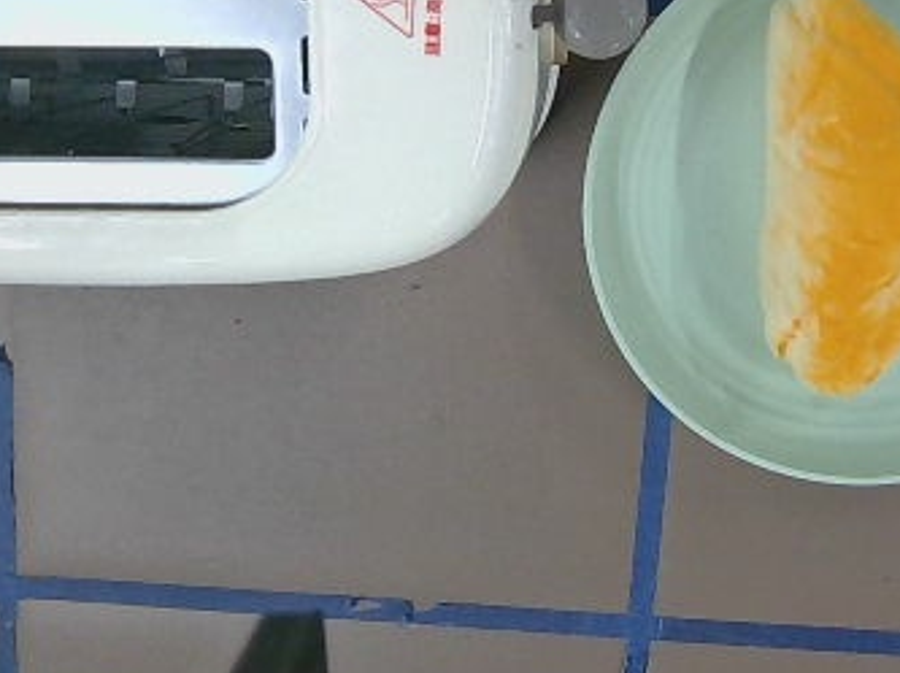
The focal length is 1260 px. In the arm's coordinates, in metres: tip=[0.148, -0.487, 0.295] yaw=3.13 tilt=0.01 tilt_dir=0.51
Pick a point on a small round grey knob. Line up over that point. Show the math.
Small round grey knob: pixel (601, 12)
Where the gripper would land: (621, 260)
Offset right in the picture: about -0.006 m
Offset up in the picture: about 0.083 m
Picture right, in the arm's axes = (cos(yaw), sin(yaw)) = (cos(3.13), sin(3.13)) = (-1.000, 0.012)
Picture up, in the arm's axes = (-sin(yaw), cos(yaw)) = (-0.012, -1.000)
Move = offset right * picture right + offset up * picture up = -0.006 * (-1.000, 0.012) + 0.083 * (-0.012, -1.000) = (0.005, -0.083) m
Target = tip + move = (0.148, -0.487) + (0.005, -0.083) = (0.153, -0.570) m
Length of the move = sqrt(0.005^2 + (-0.083)^2) = 0.083 m
Lined up already (within 0.02 m)? 0.083 >= 0.02, so no
